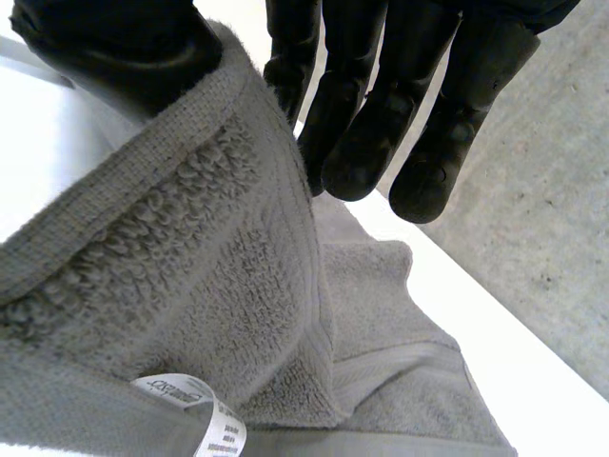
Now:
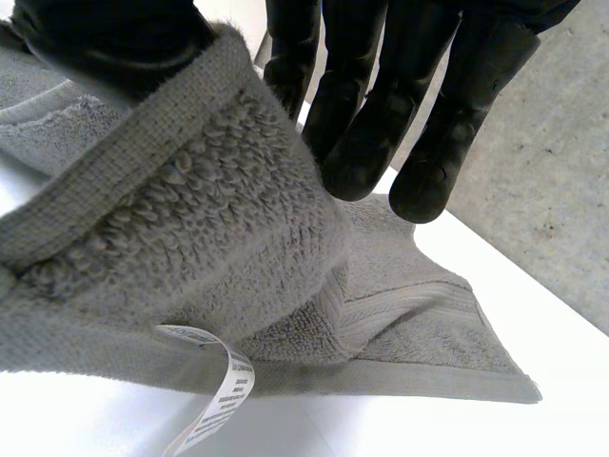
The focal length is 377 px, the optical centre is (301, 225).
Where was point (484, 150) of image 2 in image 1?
[485, 196]
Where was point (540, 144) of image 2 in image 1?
[541, 195]
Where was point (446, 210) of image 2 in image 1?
[444, 250]
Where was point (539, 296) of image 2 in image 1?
[532, 349]
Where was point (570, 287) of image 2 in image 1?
[565, 341]
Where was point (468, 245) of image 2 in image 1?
[464, 291]
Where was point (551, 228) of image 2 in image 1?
[548, 279]
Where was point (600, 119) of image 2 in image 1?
[601, 176]
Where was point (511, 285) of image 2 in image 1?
[505, 336]
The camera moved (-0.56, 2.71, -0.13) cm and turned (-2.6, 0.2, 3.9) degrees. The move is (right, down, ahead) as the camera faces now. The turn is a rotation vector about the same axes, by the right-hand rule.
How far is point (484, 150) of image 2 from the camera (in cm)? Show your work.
Same point in image 1: (485, 196)
Lens distortion: small
With the camera's turn undone = (485, 196) rotated by (2.6, -0.2, -3.9) degrees = (481, 166)
Shift in y = 166 − 150 = 16 px
Pixels from centre = 166 − 225 = -59 px
Depth = (focal length × move down − pixels from centre × move ahead) ÷ shift = (377 × 2.71 − (-59) × (-0.13)) ÷ 16 = (1021.67 − 7.67) ÷ 16 = 1014 ÷ 16 = 63.4 cm
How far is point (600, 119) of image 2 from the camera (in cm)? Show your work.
Same point in image 1: (601, 176)
Lens distortion: small
With the camera's turn undone = (601, 176) rotated by (2.6, -0.2, -3.9) degrees = (597, 138)
Shift in y = 138 − 119 = 19 px
Pixels from centre = 138 − 225 = -87 px
Depth = (focal length × move down − pixels from centre × move ahead) ÷ shift = (377 × 2.71 − (-87) × (-0.13)) ÷ 19 = (1021.67 − 11.31) ÷ 19 = 1010.36 ÷ 19 = 53.2 cm
